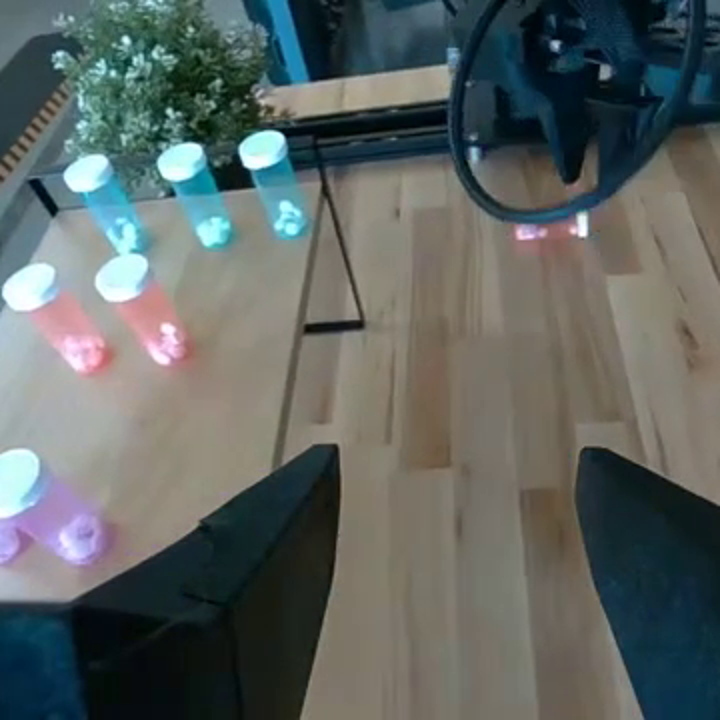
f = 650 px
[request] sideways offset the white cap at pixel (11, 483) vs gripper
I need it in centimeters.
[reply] 16.2 centimeters left
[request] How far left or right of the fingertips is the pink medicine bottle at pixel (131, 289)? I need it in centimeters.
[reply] 14.5 centimeters left
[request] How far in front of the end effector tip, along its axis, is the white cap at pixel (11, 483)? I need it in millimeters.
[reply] About 117 millimeters
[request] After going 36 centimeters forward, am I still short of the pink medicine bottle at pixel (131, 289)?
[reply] No
